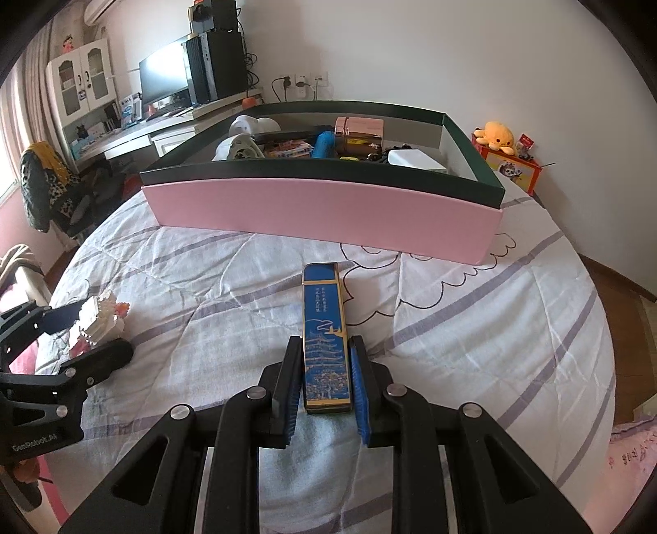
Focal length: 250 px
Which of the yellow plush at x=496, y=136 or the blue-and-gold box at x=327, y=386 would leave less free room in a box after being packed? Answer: the yellow plush
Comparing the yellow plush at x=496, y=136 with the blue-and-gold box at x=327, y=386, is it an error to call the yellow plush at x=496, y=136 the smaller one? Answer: yes
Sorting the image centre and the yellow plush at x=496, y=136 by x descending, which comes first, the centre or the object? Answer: the object
